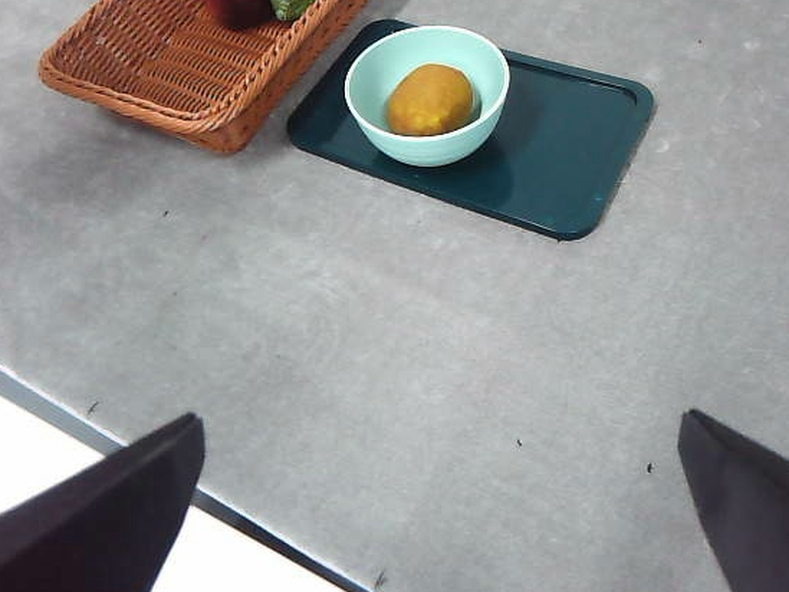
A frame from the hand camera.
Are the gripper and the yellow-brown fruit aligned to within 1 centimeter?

No.

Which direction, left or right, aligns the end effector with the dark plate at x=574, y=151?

Right.

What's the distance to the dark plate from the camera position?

49.4 centimeters.

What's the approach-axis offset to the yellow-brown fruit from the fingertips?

38.5 centimeters.

